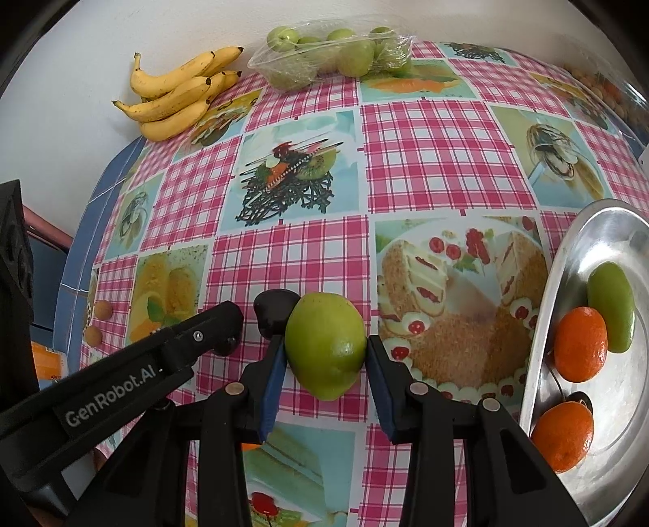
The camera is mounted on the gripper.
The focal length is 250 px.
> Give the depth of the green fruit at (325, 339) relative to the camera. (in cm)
10.3
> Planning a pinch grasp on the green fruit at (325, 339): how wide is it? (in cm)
3.7
